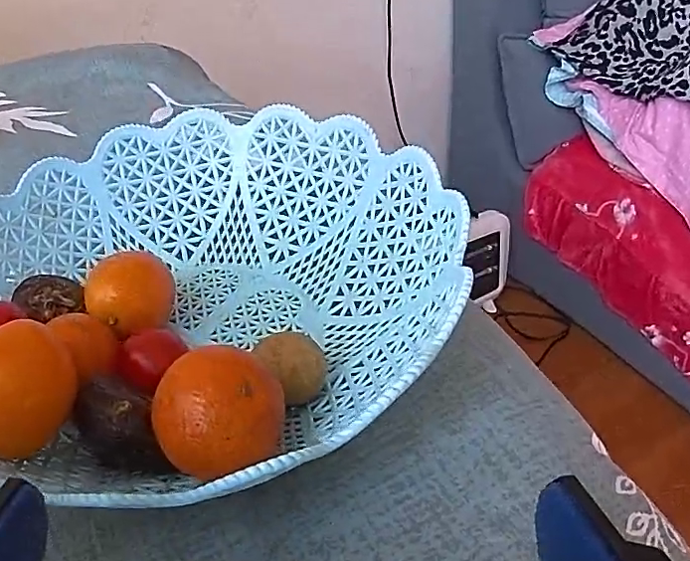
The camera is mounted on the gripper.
**How much distance separates the camera from the surface at x=173, y=241?
a) 29.1 centimetres
b) 13.3 centimetres
c) 9.0 centimetres
d) 19.7 centimetres**
a) 29.1 centimetres

**How far off is the surface at x=175, y=76 from whoever took this picture?
a) 54.7 centimetres
b) 88.8 centimetres**
a) 54.7 centimetres

**Which one is deeper in the image, the surface at x=82, y=175 or the surface at x=6, y=408?
a) the surface at x=6, y=408
b) the surface at x=82, y=175**
b) the surface at x=82, y=175

**Given the surface at x=480, y=191 and the surface at x=128, y=85, return the one closer to the camera.
a) the surface at x=480, y=191
b) the surface at x=128, y=85**
b) the surface at x=128, y=85

**What's the distance from my viewpoint to the surface at x=322, y=374?
a) 31.4 centimetres
b) 47.4 centimetres
c) 13.8 centimetres
d) 20.8 centimetres**
d) 20.8 centimetres

**The surface at x=173, y=241 to the surface at x=128, y=85, how far?
a) 15.3 centimetres
b) 30.8 centimetres**
b) 30.8 centimetres

